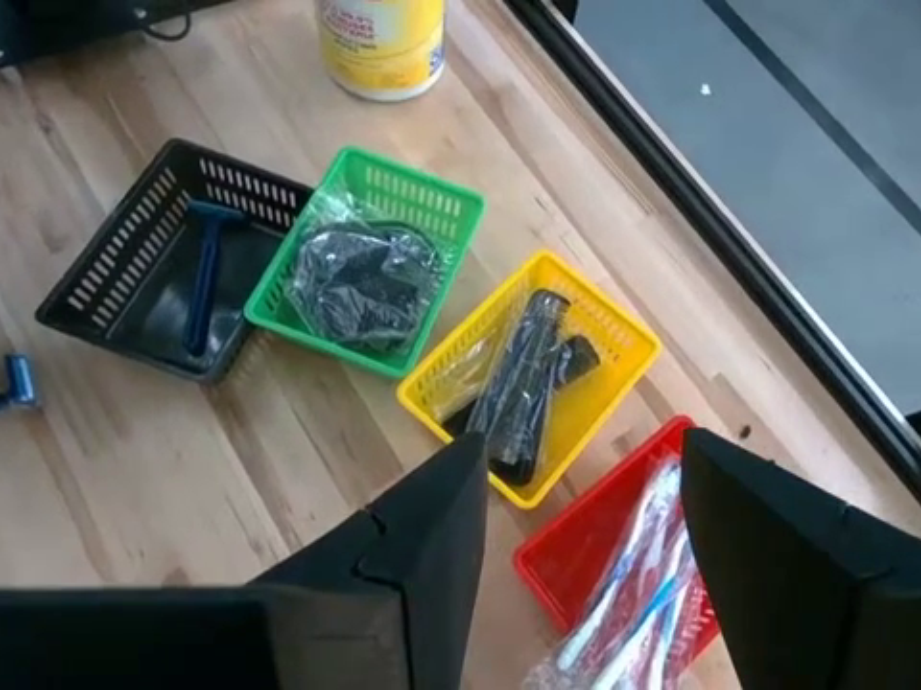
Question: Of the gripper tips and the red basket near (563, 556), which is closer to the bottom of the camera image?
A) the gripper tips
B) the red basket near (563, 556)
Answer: B

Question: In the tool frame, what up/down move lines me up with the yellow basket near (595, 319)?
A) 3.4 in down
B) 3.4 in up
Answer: A

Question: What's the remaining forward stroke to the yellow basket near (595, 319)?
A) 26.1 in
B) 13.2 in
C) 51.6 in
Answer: B

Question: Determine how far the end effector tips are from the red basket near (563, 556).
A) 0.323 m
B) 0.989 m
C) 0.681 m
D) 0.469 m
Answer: A

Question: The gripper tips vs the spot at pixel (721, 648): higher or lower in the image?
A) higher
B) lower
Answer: A

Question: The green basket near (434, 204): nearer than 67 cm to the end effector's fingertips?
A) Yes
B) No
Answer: A

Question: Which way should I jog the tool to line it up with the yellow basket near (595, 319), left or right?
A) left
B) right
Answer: B

